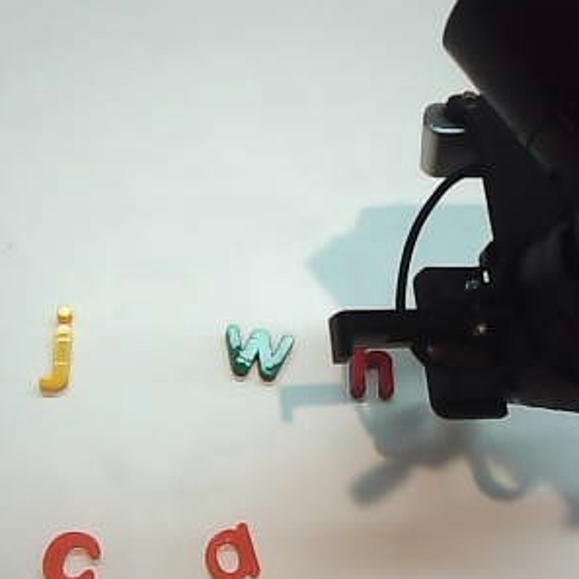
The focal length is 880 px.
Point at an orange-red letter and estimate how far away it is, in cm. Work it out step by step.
Location: (234, 539)
Opposite edges: (205, 563), (254, 549)
Apparent size = sqrt((254 - 205)^2 + (563 - 549)^2) = 51 px
Real size ≈ 2.1 cm
Distance = focal length * real size / apparent size = 880 * 2.1 / 51 = 36.2 cm
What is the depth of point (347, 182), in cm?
47.6
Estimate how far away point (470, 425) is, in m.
0.422
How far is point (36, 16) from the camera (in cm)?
49.7
